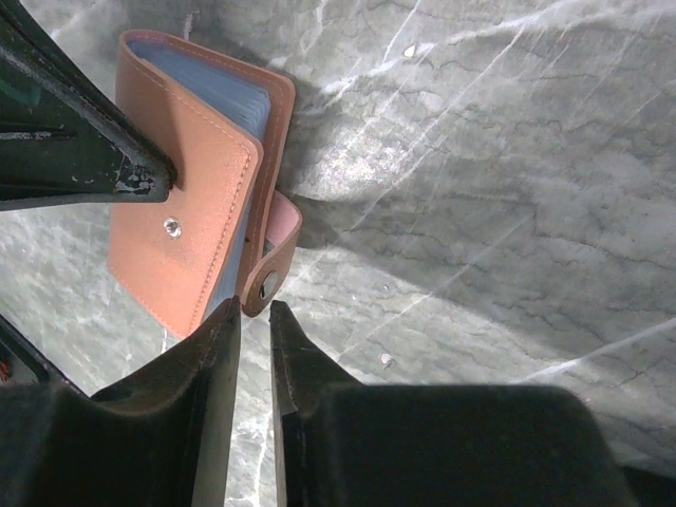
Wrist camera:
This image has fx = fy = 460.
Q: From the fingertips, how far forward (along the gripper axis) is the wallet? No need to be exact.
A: 3 cm
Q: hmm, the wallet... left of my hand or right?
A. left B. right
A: A.
